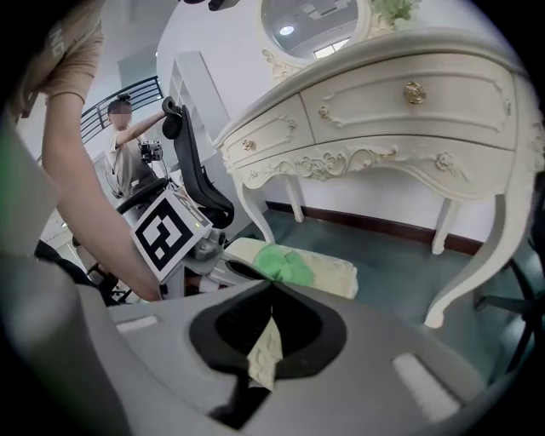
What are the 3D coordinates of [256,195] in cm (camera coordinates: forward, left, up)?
(138.1, 19.2, 23.3)

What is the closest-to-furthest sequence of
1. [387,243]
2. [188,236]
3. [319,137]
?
1. [188,236]
2. [319,137]
3. [387,243]

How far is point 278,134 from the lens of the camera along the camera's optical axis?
1.020 ft

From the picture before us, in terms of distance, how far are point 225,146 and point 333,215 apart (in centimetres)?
79.8

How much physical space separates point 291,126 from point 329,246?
72.1cm

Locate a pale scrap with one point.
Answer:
(264, 347)

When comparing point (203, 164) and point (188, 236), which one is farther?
point (203, 164)

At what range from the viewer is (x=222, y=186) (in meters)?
1.159

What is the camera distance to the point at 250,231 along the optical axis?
4.199ft

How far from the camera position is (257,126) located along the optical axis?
1.086 feet

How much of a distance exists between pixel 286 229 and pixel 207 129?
114.7cm

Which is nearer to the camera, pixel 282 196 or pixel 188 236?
pixel 188 236

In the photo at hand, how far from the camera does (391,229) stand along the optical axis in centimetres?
60.1

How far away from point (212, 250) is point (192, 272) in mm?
35

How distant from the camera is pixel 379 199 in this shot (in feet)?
1.951

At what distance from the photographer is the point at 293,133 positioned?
0.934 ft

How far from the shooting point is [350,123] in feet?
0.618

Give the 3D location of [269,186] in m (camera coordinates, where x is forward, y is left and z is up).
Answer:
(1.265, 0.049, 0.299)
